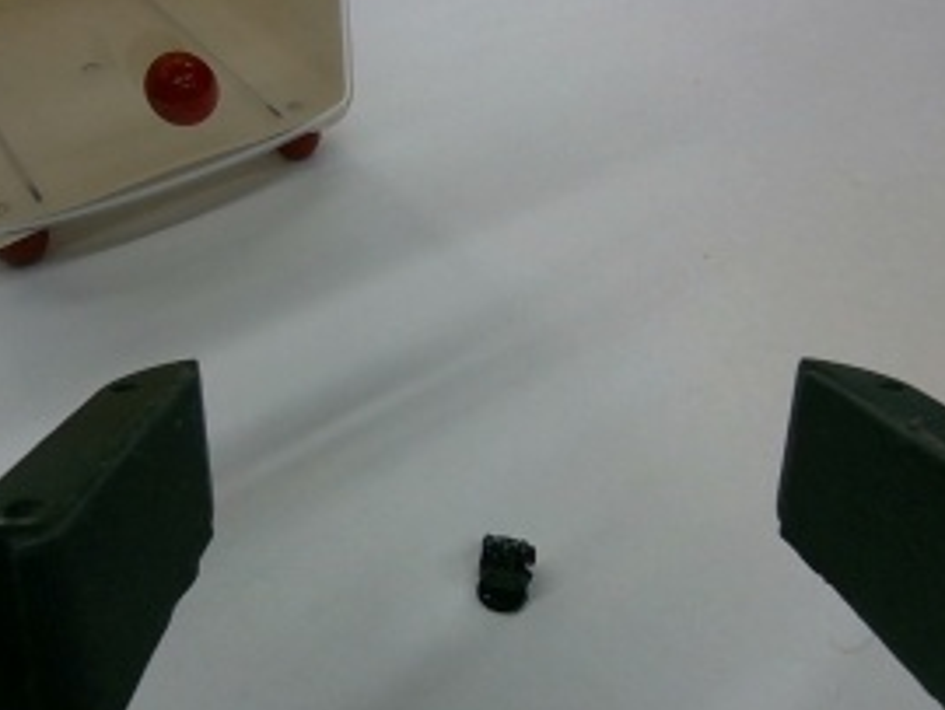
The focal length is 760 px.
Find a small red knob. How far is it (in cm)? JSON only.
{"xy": [183, 92], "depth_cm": 18.3}
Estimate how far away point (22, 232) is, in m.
0.207
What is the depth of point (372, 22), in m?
0.340
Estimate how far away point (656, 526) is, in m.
0.177
